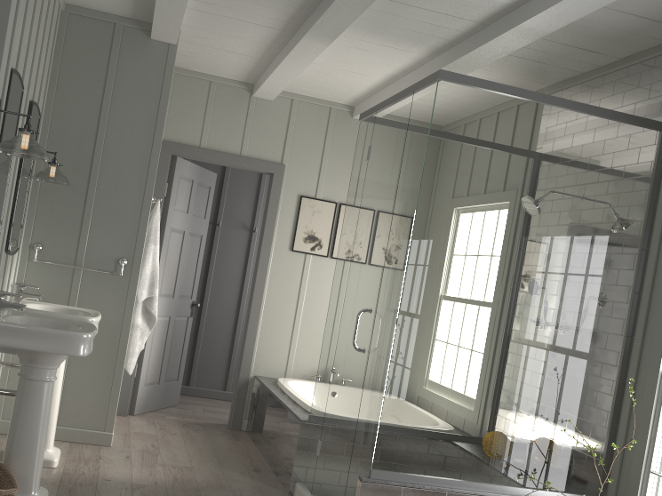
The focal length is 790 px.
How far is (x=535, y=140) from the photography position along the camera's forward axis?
3.80 metres

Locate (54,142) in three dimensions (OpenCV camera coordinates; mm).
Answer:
(-1773, -676, 4987)

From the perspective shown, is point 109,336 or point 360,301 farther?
point 109,336

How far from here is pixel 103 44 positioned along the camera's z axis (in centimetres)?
506

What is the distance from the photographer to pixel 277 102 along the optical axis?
6.41 meters

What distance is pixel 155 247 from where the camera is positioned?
526 centimetres

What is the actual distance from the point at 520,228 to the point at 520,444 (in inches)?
40.5

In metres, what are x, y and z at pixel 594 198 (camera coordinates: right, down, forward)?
(1.27, -0.24, 3.88)

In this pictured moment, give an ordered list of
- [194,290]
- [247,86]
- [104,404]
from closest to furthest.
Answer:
[104,404] < [247,86] < [194,290]

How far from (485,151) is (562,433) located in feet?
4.63

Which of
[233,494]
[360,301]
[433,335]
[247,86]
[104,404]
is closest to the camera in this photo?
[433,335]

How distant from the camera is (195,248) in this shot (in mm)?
6795

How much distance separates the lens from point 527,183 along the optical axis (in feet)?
12.4

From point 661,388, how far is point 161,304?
155 inches

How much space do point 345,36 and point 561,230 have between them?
1821mm

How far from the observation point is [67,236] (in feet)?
16.4

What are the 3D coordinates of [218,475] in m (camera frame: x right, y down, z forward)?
(-0.71, 1.43, 4.85)

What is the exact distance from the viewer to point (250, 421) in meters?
6.24

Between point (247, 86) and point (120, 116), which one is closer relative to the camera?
point (120, 116)

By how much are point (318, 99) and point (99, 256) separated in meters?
2.37

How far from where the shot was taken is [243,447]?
5.74m

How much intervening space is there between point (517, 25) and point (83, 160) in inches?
110

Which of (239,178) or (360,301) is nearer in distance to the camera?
(360,301)
